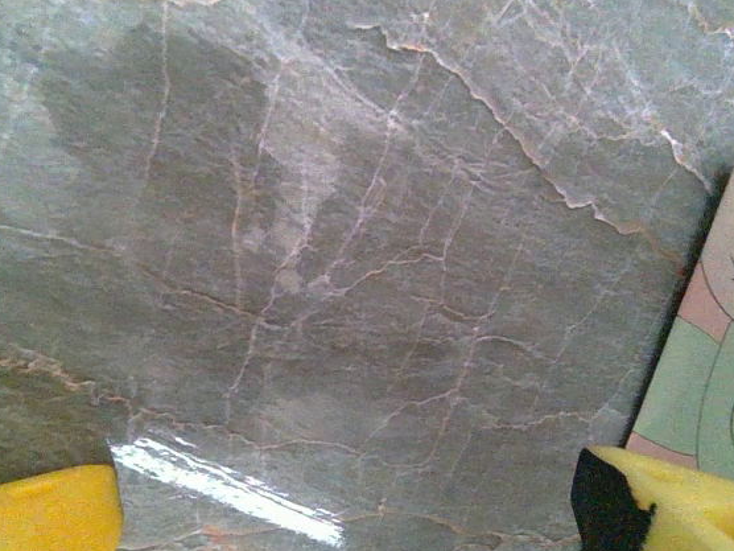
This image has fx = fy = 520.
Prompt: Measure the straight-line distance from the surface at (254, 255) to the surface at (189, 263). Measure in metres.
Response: 0.011 m

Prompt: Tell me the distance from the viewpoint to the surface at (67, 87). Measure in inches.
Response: 2.8 in

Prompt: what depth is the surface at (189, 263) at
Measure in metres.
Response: 0.085 m

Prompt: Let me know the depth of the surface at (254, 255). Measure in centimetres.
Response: 8.8 cm

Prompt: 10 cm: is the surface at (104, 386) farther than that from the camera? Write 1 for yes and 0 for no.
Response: 0

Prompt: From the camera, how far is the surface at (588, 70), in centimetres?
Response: 10.1 cm

